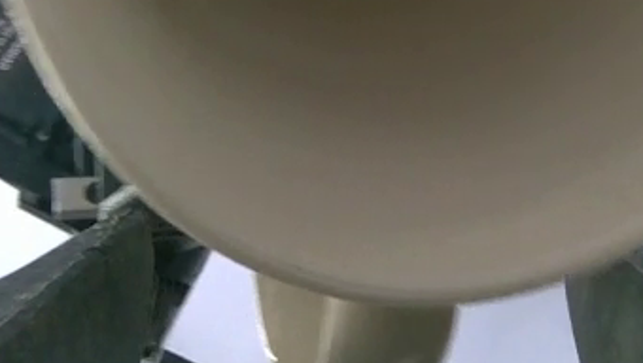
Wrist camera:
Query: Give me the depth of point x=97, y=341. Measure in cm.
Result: It's 12.2 cm away.
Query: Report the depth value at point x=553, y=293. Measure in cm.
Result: 82.1 cm from the camera.
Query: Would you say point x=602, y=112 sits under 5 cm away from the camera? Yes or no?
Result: no
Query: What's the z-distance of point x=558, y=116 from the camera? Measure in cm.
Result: It's about 9.3 cm away.
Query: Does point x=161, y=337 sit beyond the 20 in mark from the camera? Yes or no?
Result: no
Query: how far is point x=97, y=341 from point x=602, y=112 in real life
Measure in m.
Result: 0.078 m
